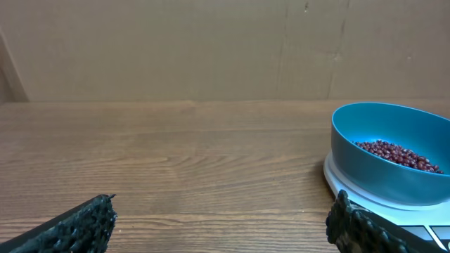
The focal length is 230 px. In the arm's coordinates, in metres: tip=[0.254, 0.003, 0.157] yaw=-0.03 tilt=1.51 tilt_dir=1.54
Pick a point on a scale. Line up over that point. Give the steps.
Scale: at (424, 220)
Going straight down, the gripper lands: below the image
Error right in the image ≈ 0.235 m
Error up in the image ≈ 0.113 m
Image right, in the arm's axes = (cos(yaw), sin(yaw)) = (cos(-0.03), sin(-0.03)) = (1.000, -0.030)
Image up, in the arm's axes = (-sin(yaw), cos(yaw)) = (0.030, 1.000)
Move = error right · image right + error up · image up = 0.235 · (1.000, -0.030) + 0.113 · (0.030, 1.000) = (0.238, 0.106) m
New position = tip + move = (0.254, 0.003) + (0.238, 0.106) = (0.492, 0.109) m
Distance to move = √(0.238² + 0.106²) = 0.261 m
Lined up before the move (within 0.02 m)? 0.261 ≥ 0.02, so no
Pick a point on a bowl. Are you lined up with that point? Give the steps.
Bowl: at (410, 127)
Going straight down, the gripper lands: below the image
Error right in the image ≈ 0.274 m
Error up in the image ≈ 0.228 m
Image right, in the arm's axes = (cos(yaw), sin(yaw)) = (cos(-0.03), sin(-0.03)) = (1.000, -0.030)
Image up, in the arm's axes = (-sin(yaw), cos(yaw)) = (0.030, 1.000)
Move = error right · image right + error up · image up = 0.274 · (1.000, -0.030) + 0.228 · (0.030, 1.000) = (0.281, 0.220) m
New position = tip + move = (0.254, 0.003) + (0.281, 0.220) = (0.535, 0.223) m
Distance to move = √(0.281² + 0.220²) = 0.357 m
Lined up (within 0.02 m)? 0.357 ≥ 0.02, so no
